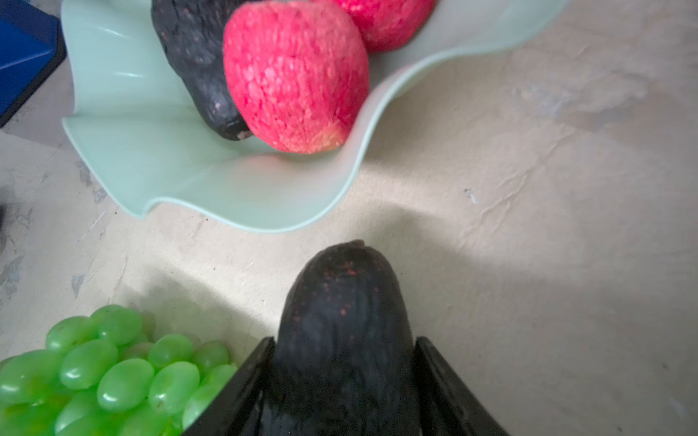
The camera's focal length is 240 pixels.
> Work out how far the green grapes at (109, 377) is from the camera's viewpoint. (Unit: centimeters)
10.2
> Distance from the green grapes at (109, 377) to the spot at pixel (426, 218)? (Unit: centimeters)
14.9
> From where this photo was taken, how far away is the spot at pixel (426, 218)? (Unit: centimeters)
11.2
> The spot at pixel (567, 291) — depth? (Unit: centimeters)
9.1
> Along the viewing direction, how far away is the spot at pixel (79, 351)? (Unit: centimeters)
10.8
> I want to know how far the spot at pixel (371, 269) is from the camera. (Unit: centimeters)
8.3
